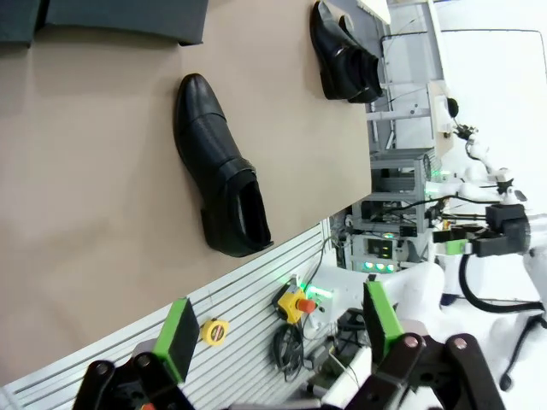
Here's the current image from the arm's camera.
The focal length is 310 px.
1. Considering the gripper fingers open to 3 cm, is the shoe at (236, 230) too wide to fit between them?
Yes
2. Which way, closer to the camera or farther from it, must the shoe be carried to arrive at the yellow tape measure?
Farther
3. Should the shoe go down or up in the frame in order to reach the yellow tape measure?
Down
